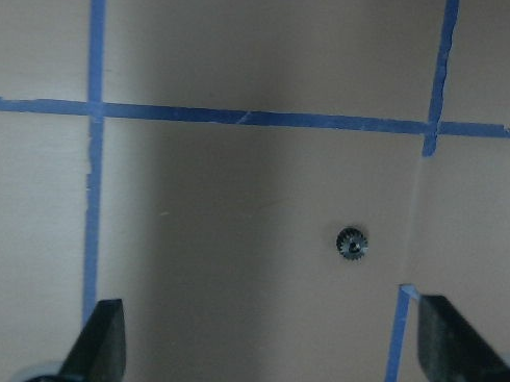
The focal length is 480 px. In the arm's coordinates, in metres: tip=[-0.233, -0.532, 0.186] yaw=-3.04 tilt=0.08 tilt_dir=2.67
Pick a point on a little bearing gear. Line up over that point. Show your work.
Little bearing gear: at (351, 240)
Where the gripper would land: (231, 171)
Offset right in the picture ≈ 0.089 m
Offset up in the picture ≈ -0.055 m
Picture right, in the arm's axes = (cos(yaw), sin(yaw)) = (cos(-3.04), sin(-3.04)) = (-0.995, -0.101)
Picture up, in the arm's axes = (-sin(yaw), cos(yaw)) = (0.101, -0.995)
Move = offset right * picture right + offset up * picture up = 0.089 * (-0.995, -0.101) + (-0.055) * (0.101, -0.995) = (-0.094, 0.046) m
New position = tip + move = (-0.233, -0.532) + (-0.094, 0.046) = (-0.327, -0.486) m
Distance to move = sqrt((-0.094)^2 + 0.046^2) = 0.105 m
Lined up already (within 0.02 m)? 0.105 >= 0.02, so no
